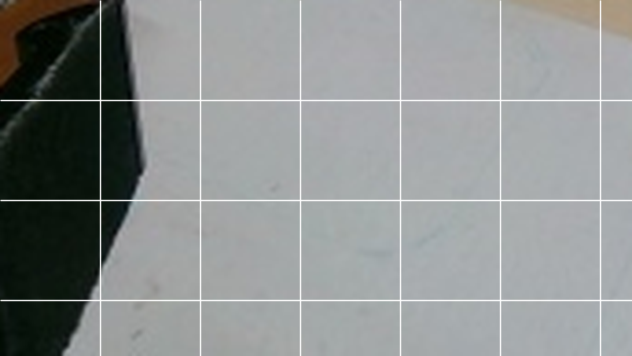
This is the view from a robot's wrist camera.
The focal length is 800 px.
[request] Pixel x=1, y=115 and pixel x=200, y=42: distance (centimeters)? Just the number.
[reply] 37.2
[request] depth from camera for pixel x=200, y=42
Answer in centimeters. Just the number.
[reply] 44.4
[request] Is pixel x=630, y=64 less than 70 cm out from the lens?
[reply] yes
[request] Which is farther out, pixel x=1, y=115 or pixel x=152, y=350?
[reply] pixel x=152, y=350
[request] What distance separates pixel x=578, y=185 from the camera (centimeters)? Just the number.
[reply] 35.3
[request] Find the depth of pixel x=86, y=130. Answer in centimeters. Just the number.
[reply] 9.4
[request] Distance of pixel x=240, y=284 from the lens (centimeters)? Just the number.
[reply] 32.6
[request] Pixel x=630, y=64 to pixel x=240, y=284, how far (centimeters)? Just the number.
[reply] 23.6
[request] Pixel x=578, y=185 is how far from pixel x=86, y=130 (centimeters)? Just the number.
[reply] 29.6
